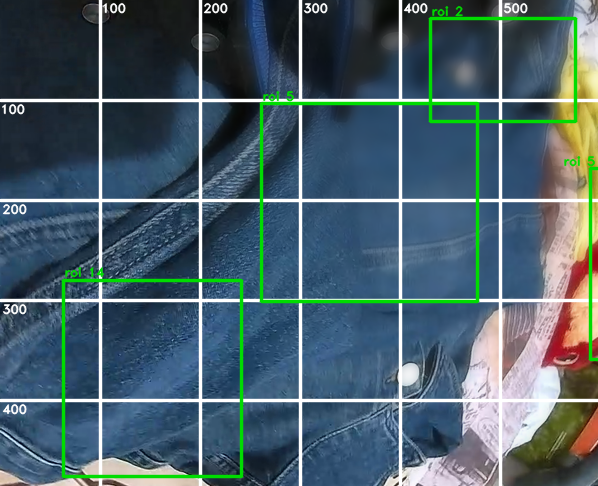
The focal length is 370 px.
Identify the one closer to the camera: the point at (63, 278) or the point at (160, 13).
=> The point at (160, 13)
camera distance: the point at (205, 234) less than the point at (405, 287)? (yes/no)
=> Yes
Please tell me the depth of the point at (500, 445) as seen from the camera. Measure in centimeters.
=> Around 49.8 centimetres
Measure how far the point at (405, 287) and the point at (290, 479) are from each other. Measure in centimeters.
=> Around 14.0 centimetres
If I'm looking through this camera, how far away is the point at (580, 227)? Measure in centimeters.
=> Around 41.2 centimetres
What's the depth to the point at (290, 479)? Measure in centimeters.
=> Around 18.8 centimetres
